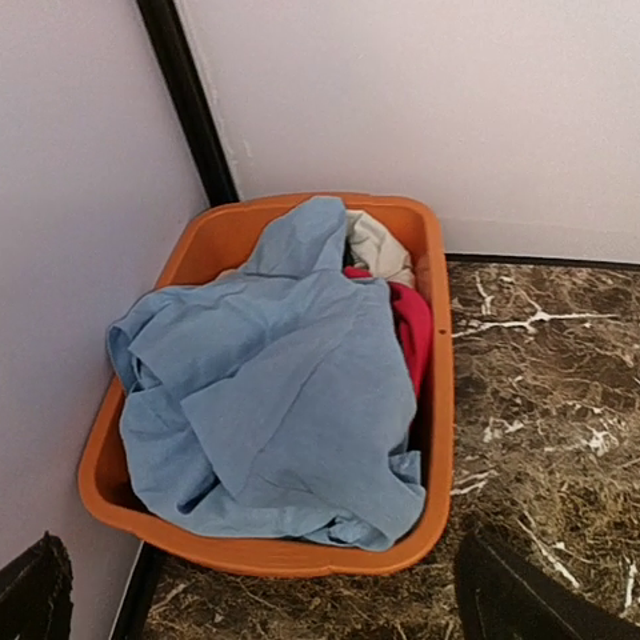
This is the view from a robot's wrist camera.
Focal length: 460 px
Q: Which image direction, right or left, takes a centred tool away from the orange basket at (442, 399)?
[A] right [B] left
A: B
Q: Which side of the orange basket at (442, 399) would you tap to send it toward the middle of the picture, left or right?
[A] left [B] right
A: B
